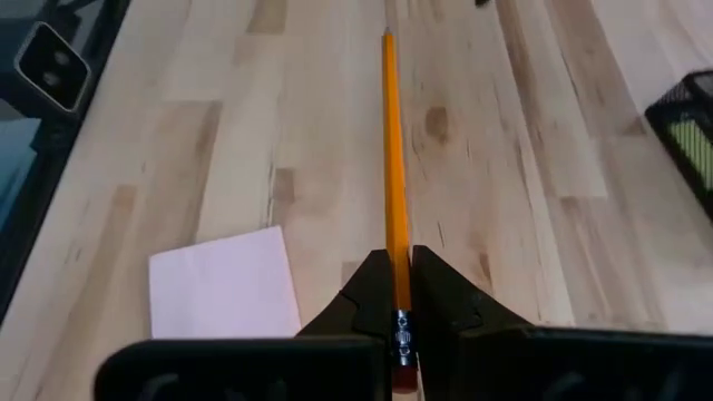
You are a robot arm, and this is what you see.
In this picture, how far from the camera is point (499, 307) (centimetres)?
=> Approx. 6.9 centimetres
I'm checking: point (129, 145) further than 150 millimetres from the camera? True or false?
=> True
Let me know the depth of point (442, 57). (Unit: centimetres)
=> Approx. 28.6 centimetres
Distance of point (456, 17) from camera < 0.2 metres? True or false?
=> False
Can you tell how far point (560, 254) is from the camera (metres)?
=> Approx. 0.216 metres
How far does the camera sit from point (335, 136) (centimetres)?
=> Approx. 25.0 centimetres
